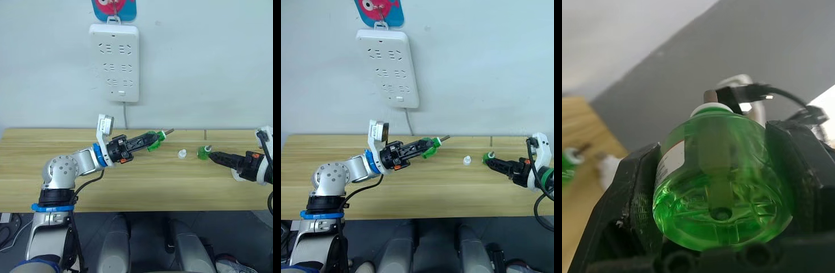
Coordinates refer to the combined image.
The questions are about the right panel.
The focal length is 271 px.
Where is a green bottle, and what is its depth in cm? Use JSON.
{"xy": [714, 184], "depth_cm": 7.8}
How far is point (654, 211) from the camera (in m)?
0.082
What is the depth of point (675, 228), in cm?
8.5
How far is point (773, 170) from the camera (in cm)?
8.0
